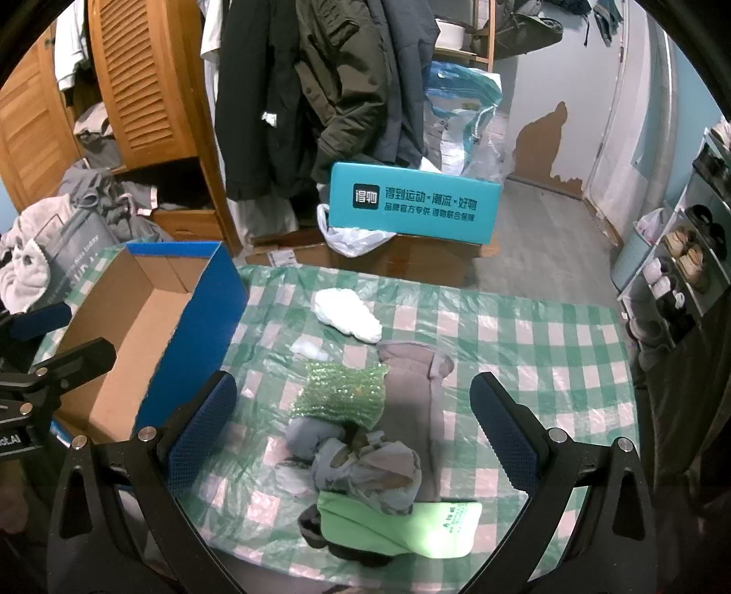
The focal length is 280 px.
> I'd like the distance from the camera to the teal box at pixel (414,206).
533 mm
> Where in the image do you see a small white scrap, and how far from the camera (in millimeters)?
(309,350), 338 mm
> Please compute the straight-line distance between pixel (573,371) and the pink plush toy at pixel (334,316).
I can't find the pink plush toy in this picture.
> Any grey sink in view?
no
